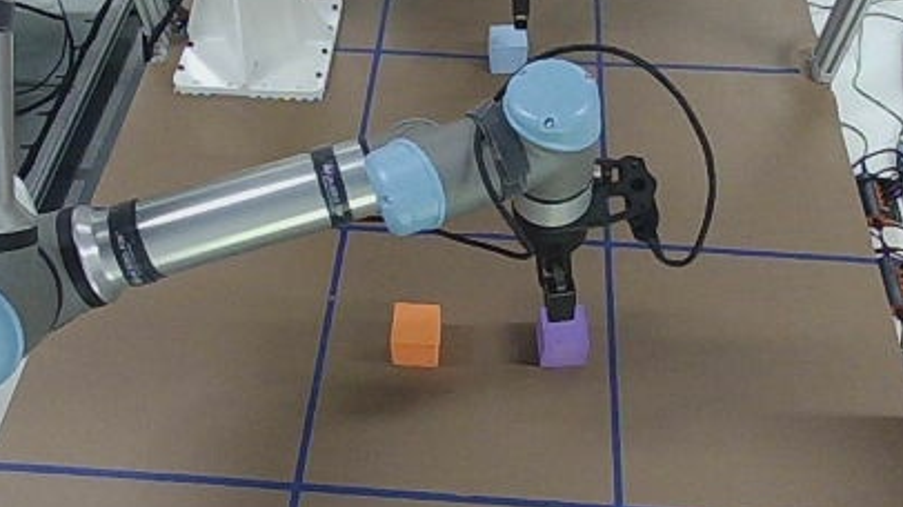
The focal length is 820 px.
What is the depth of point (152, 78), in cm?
142.5
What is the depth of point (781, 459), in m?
1.036
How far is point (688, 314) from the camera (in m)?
1.161
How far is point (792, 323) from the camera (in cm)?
115.3
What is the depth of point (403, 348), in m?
1.089
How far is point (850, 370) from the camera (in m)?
1.112
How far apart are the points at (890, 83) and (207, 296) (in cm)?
131.7
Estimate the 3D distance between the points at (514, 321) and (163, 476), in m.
0.500
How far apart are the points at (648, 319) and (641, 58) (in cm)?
55.2
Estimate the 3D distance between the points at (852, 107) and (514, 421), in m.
0.957
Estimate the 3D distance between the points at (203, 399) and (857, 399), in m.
0.865
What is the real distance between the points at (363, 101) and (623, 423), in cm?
69.8
